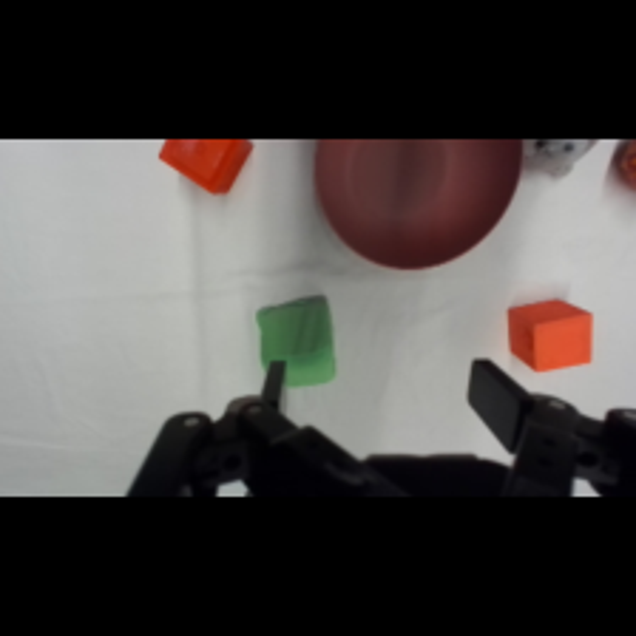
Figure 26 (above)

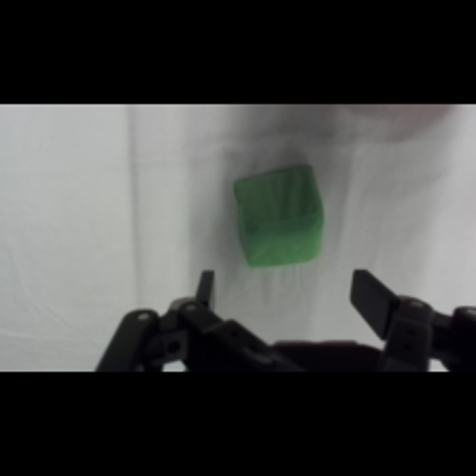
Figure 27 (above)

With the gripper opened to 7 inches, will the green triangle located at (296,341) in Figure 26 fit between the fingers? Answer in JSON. {"answer": true}
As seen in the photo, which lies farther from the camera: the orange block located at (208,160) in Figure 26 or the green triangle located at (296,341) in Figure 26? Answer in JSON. {"answer": "green triangle"}
